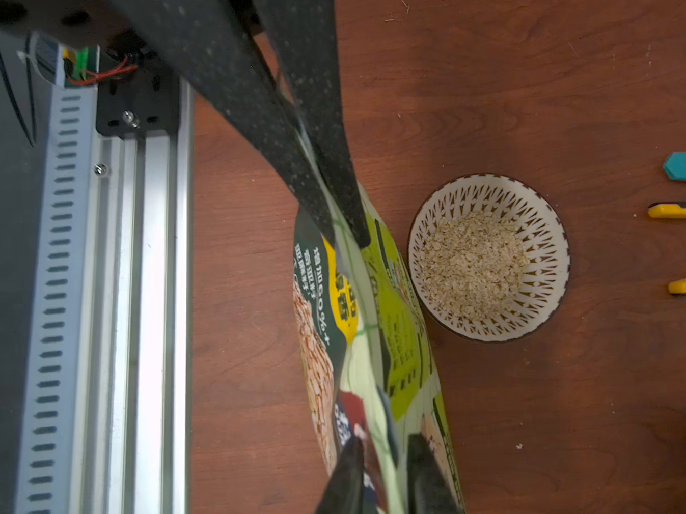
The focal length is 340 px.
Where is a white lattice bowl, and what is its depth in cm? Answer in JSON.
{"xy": [499, 194], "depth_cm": 27.1}
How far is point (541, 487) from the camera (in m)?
0.27
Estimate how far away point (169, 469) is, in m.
0.27
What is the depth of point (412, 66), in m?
0.33
